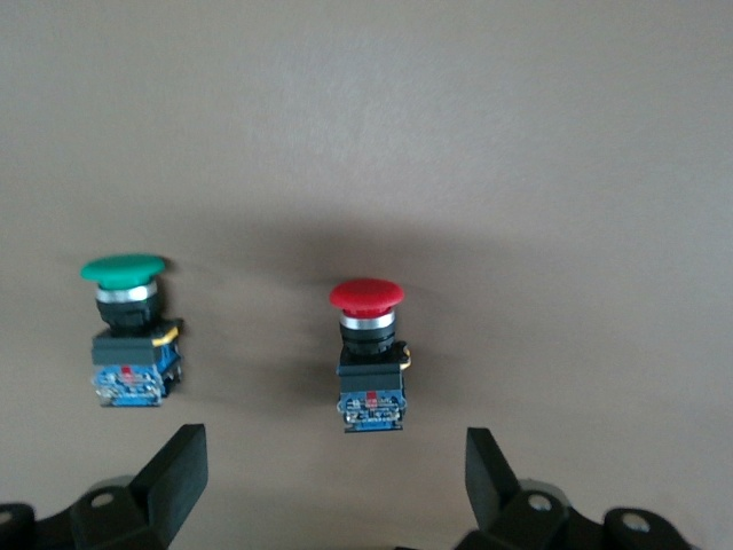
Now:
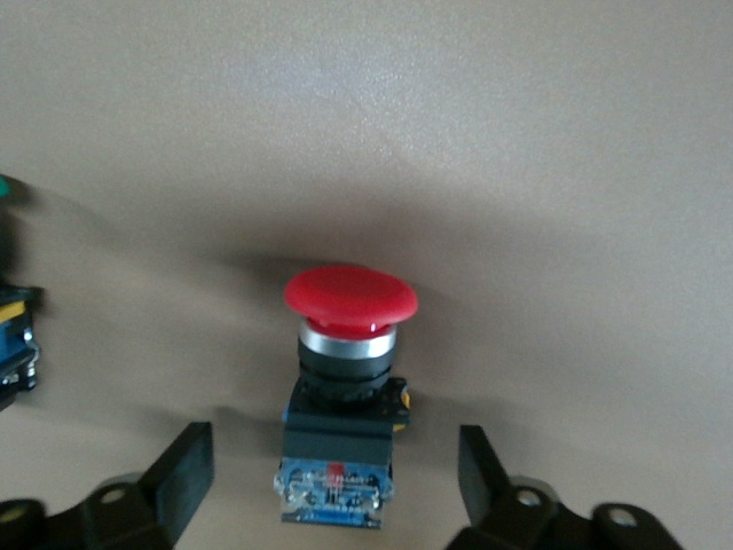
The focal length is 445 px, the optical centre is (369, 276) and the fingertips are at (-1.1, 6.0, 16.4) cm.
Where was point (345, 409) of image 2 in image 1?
[372, 359]
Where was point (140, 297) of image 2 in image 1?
[240, 314]
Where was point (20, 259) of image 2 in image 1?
[168, 303]
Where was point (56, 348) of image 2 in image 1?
[193, 354]
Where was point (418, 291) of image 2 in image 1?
[407, 288]
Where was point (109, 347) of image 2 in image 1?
[225, 348]
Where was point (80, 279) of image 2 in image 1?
[204, 310]
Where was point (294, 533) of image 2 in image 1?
[353, 439]
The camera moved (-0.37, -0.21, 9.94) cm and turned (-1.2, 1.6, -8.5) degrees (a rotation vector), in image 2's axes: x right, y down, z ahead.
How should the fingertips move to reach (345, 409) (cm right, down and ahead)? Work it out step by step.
Same point in image 1: (372, 359)
Lens distortion: small
With the camera's turn undone = (372, 359) rotated by (1.2, -1.6, 8.5) degrees = (348, 348)
Parallax in y = 348 − 409 = -61 px
Pixels from centre = 348 − 276 = 72 px
Depth = (focal length × move down − pixels from centre × move ahead) ÷ parallax = (445 × (-0.21) − 72 × 9.94) ÷ (-61) = (-93.45 − 715.68) ÷ (-61) = -809.13 ÷ (-61) = 13.3 cm
Right of the camera = (x − centre x) × depth ÷ focal length = (345 − 369) × 13.3 ÷ 445 = -0.7 cm
Down from the camera = (y − centre y) × depth ÷ focal length = (409 − 276) × 13.3 ÷ 445 = 4.0 cm
From the fingertips = (right, down, depth) − fingertips = (-0.7, 4.0, 13.3) − (-1.1, 6.0, 16.4) = (0.4, -2.0, -3.1) cm
Between the fingers? no
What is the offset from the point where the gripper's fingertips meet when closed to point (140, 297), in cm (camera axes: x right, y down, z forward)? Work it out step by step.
Same point in image 1: (240, 314)
Lens distortion: small
With the camera's turn undone = (240, 314) rotated by (1.2, -1.6, 8.5) degrees = (223, 284)
Parallax in x = 223 − 140 = 83 px
Pixels from centre = 223 − 369 = -146 px
Depth = (focal length × move right − pixels from centre × move ahead) ÷ parallax = (445 × (-0.37) − (-146) × 9.94) ÷ 83 = (-164.65 − (-1451.24)) ÷ 83 = 1286.59 ÷ 83 = 15.5 cm
Right of the camera = (x − centre x) × depth ÷ focal length = (140 − 369) × 15.5 ÷ 445 = -8.0 cm
Down from the camera = (y − centre y) × depth ÷ focal length = (297 − 276) × 15.5 ÷ 445 = 0.7 cm
From the fingertips = (right, down, depth) − fingertips = (-8.0, 0.7, 15.5) − (-1.1, 6.0, 16.4) = (-6.9, -5.3, -0.9) cm
Between the fingers? no
